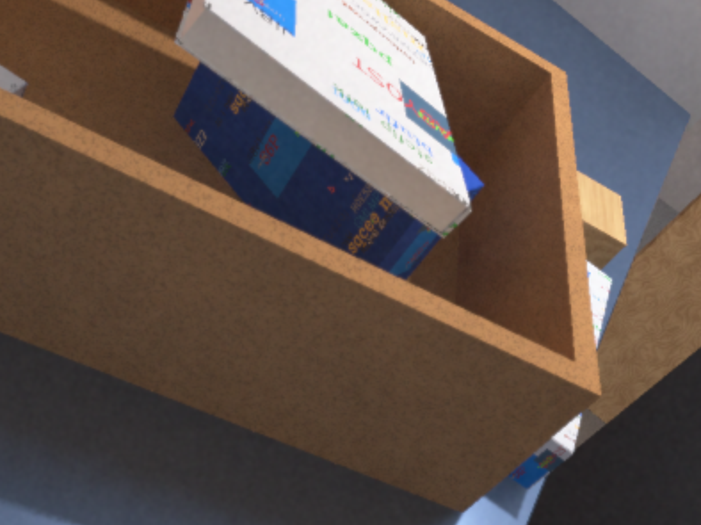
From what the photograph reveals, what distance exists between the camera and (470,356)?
0.40 metres

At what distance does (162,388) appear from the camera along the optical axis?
441 mm

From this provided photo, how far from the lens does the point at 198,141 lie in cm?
56.6

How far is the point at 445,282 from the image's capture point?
1.971ft

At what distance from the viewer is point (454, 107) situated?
64.4 centimetres

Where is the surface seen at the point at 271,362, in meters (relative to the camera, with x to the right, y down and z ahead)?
(-0.036, 0.046, 0.418)

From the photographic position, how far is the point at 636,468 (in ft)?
3.62

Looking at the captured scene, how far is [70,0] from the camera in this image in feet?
1.97

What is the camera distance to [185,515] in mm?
409

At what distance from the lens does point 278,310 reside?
0.40 meters
